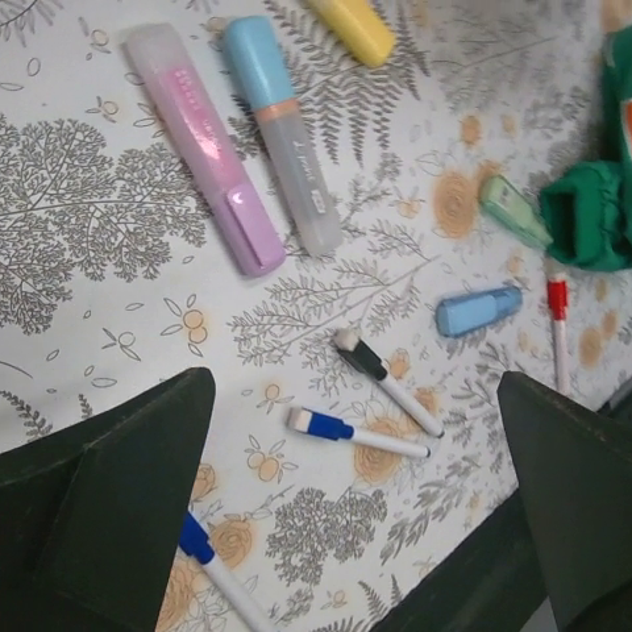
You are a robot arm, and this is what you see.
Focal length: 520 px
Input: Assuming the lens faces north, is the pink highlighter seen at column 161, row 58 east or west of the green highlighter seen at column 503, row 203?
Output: west
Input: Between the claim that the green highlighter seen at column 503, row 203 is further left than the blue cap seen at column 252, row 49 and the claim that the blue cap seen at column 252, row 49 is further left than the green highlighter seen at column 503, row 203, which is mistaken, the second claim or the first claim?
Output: the first claim
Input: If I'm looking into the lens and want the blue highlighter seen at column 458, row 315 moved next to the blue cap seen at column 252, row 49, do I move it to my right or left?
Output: right
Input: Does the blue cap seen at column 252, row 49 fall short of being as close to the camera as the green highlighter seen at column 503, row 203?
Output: no
